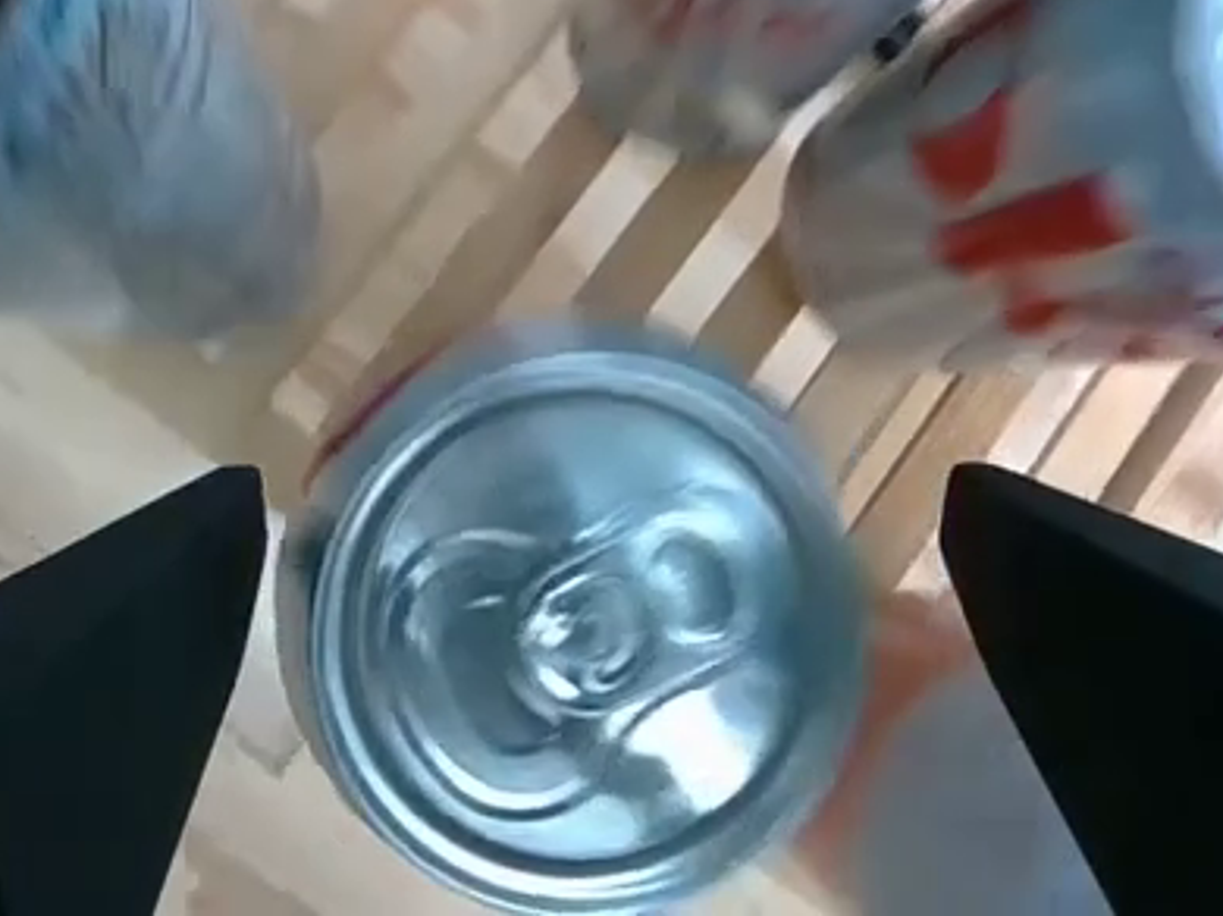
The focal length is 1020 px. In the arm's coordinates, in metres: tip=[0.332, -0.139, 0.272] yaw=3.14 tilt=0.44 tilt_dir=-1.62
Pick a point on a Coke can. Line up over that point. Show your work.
Coke can: pixel (1196, 161)
Going straight down, the gripper lands at: (628, 515)
Error right in the image ~ 0.061 m
Error up in the image ~ 0.037 m
Image right, in the arm's axes = (cos(yaw), sin(yaw)) = (cos(3.14), sin(3.14)) = (-1.000, 0.002)
Image up, in the arm's axes = (-sin(yaw), cos(yaw)) = (-0.002, -1.000)
Move = error right * image right + error up * image up = 0.061 * (-1.000, 0.002) + 0.037 * (-0.002, -1.000) = (-0.061, -0.037) m
Target = tip + move = (0.332, -0.139) + (-0.061, -0.037) = (0.271, -0.176) m
Distance to move = sqrt((-0.061)**2 + (-0.037)**2) = 0.071 m
Lined up to begin with (within 0.02 m)? 0.071 >= 0.02, so no
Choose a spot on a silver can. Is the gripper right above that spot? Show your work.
Silver can: pixel (575, 603)
Going straight down, the gripper lands at: (628, 515)
Error right in the image ~ -0.007 m
Error up in the image ~ -0.007 m
Image right, in the arm's axes = (cos(yaw), sin(yaw)) = (cos(3.14), sin(3.14)) = (-1.000, 0.002)
Image up, in the arm's axes = (-sin(yaw), cos(yaw)) = (-0.002, -1.000)
Move = error right * image right + error up * image up = -0.007 * (-1.000, 0.002) + (-0.007) * (-0.002, -1.000) = (0.007, 0.007) m
Target = tip + move = (0.332, -0.139) + (0.007, 0.007) = (0.339, -0.132) m
Distance to move = sqrt(0.007**2 + 0.007**2) = 0.010 m
Lined up (within 0.02 m)? 0.010 < 0.02, so yes
